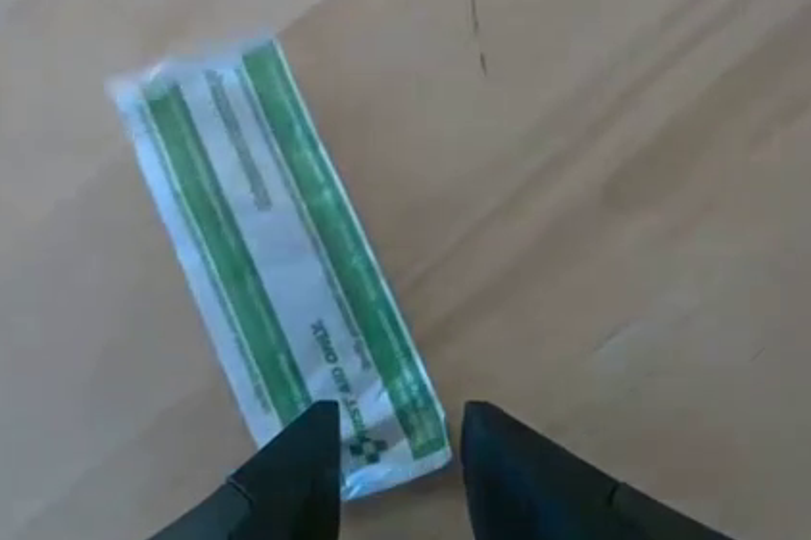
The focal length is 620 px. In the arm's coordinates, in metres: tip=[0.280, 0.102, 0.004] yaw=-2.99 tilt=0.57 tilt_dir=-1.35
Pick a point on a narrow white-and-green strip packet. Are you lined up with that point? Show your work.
Narrow white-and-green strip packet: at (314, 343)
Spot straight below the gripper: (411, 438)
Gap right in the image: about -0.018 m
Gap up in the image: about 0.017 m
Image right, in the arm's axes = (cos(yaw), sin(yaw)) = (cos(-2.99), sin(-2.99)) = (-0.989, -0.151)
Image up, in the arm's axes = (-sin(yaw), cos(yaw)) = (0.151, -0.989)
Move = gap right * image right + gap up * image up = -0.018 * (-0.989, -0.151) + 0.017 * (0.151, -0.989) = (0.020, -0.014) m
New position = tip + move = (0.280, 0.102) + (0.020, -0.014) = (0.300, 0.088) m
Distance to move = sqrt(0.020^2 + (-0.014)^2) = 0.024 m
Lined up (within 0.02 m)? 0.024 >= 0.02, so no
